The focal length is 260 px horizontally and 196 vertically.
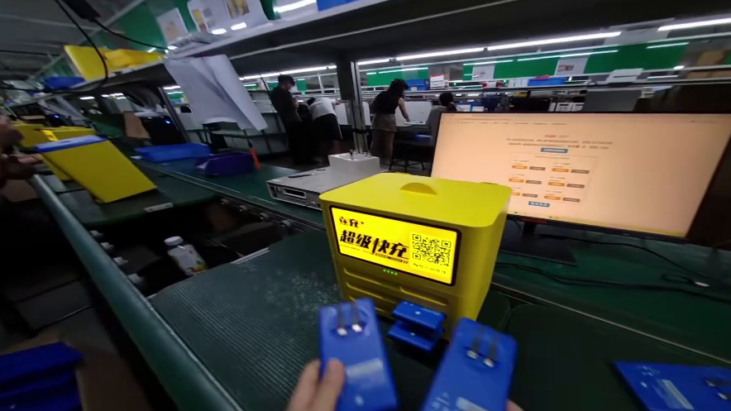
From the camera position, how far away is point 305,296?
536 millimetres

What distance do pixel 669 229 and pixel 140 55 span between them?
230.1 cm

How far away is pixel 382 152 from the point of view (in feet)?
12.729

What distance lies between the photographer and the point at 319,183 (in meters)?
0.989

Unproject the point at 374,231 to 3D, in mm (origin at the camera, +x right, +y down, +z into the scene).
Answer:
(13, 45, 345)

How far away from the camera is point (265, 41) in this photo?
0.827m

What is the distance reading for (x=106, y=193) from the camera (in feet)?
4.135

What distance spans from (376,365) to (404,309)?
110mm

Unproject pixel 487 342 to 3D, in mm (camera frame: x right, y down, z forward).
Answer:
(135, 202, 272)

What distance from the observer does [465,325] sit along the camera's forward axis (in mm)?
294

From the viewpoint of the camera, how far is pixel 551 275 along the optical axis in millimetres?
484

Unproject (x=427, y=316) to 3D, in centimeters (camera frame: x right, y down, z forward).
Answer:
(8.6, 20.3, 35.0)

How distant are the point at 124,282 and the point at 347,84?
0.982m

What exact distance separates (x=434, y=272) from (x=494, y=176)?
405 millimetres

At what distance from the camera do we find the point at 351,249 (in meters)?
0.393

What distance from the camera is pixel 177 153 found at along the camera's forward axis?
222.7cm

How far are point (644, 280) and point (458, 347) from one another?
0.481 meters

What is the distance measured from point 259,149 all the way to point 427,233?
193.71 inches
